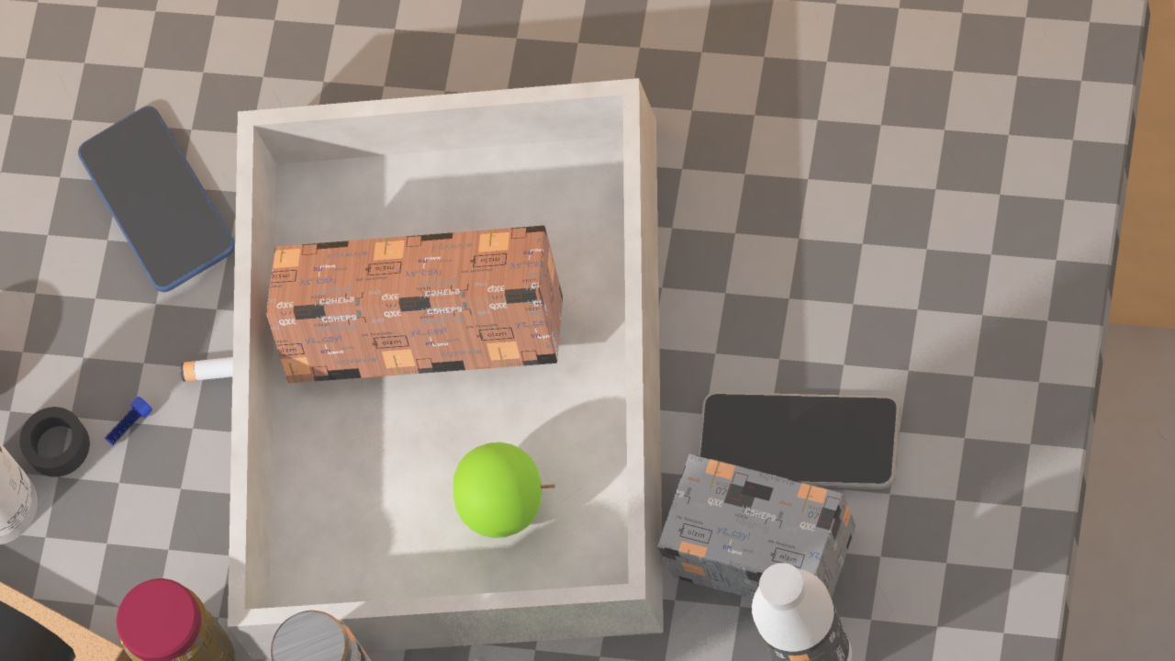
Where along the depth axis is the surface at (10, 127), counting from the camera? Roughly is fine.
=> 3.9m.
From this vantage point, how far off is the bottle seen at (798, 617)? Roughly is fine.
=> 3.5m.
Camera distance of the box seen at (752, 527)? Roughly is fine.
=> 3.6m.
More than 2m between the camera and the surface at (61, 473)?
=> Yes.
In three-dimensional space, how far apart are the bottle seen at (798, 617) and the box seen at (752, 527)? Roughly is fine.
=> 0.1m.
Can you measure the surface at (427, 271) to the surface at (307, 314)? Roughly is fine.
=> 0.1m.
